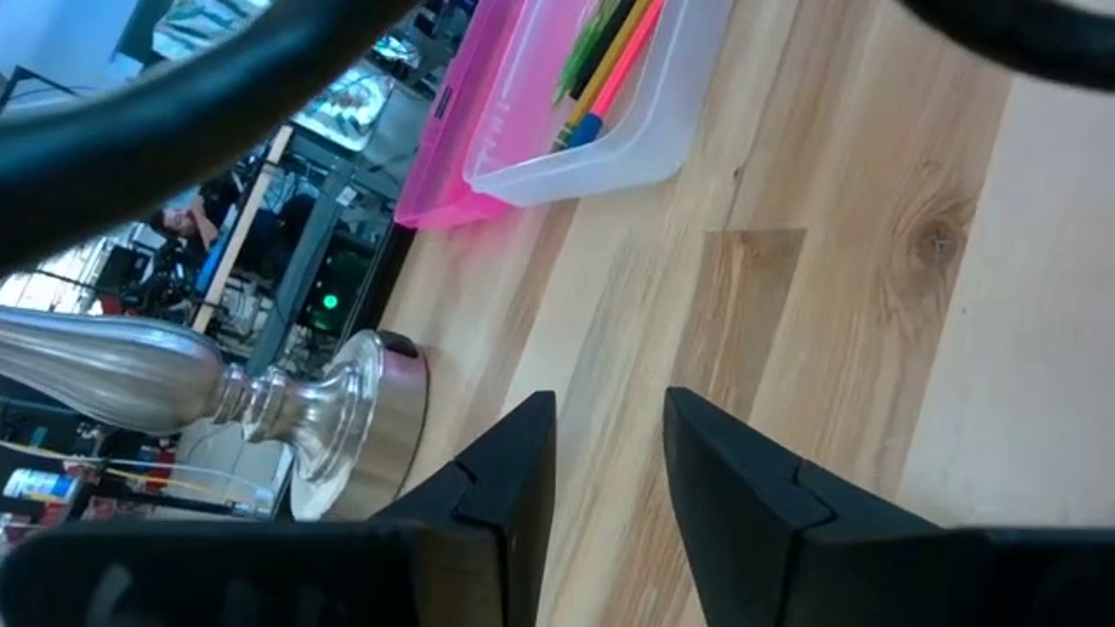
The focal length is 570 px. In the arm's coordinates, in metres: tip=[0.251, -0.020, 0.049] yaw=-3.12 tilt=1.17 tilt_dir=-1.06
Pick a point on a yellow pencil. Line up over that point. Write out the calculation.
Yellow pencil: pixel (589, 96)
Spot straight below the gripper: (793, 488)
Error right in the picture ≈ -0.049 m
Error up in the picture ≈ 0.206 m
Picture right, in the arm's axes = (cos(yaw), sin(yaw)) = (cos(-3.12), sin(-3.12)) = (-1.000, -0.022)
Picture up, in the arm's axes = (-sin(yaw), cos(yaw)) = (0.022, -1.000)
Move = error right * picture right + error up * picture up = -0.049 * (-1.000, -0.022) + 0.206 * (0.022, -1.000) = (0.054, -0.205) m
New position = tip + move = (0.251, -0.020) + (0.054, -0.205) = (0.305, -0.225) m
Length of the move = sqrt(0.054^2 + (-0.205)^2) = 0.212 m
Lined up already (within 0.02 m)? 0.212 >= 0.02, so no
